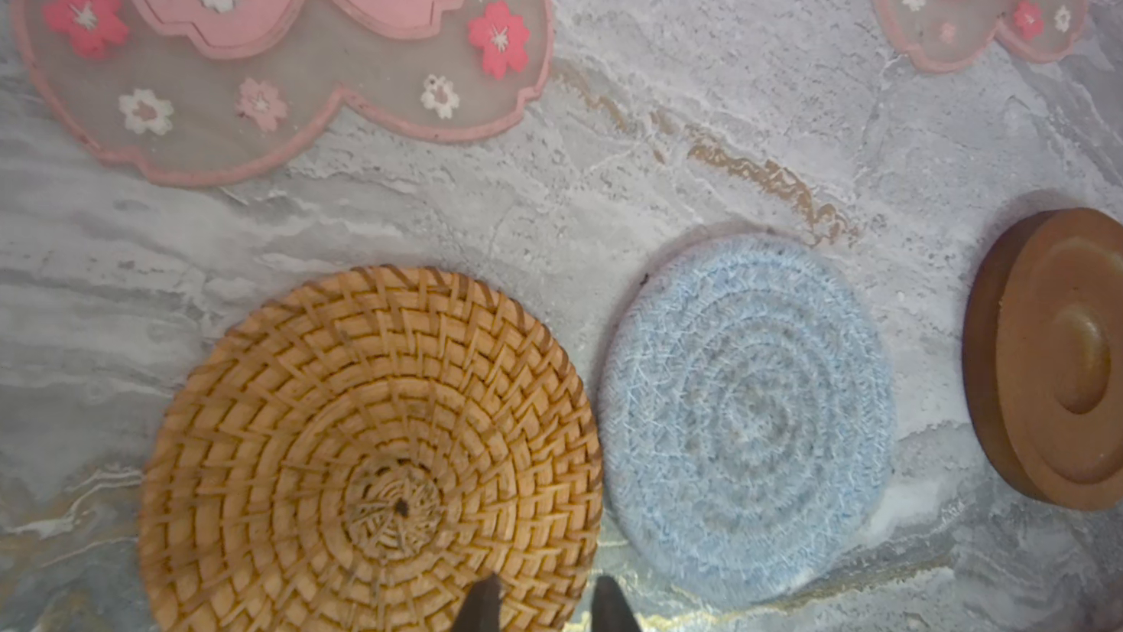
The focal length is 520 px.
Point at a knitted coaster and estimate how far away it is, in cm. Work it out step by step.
Location: (748, 416)
Edge pixels: (725, 232), (767, 601)
Apparent size = sqrt((767 - 725)^2 + (601 - 232)^2) = 371 px
Physical size ≈ 10.6 cm
Depth = focal length * physical size / apparent size = 520 * 10.6 / 371 = 14.9 cm
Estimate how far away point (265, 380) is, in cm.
11.9
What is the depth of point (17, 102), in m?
0.109
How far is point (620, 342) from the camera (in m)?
0.145
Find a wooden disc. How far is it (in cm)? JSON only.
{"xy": [1069, 361], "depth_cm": 20.6}
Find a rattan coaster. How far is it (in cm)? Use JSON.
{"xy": [365, 495], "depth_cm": 12.6}
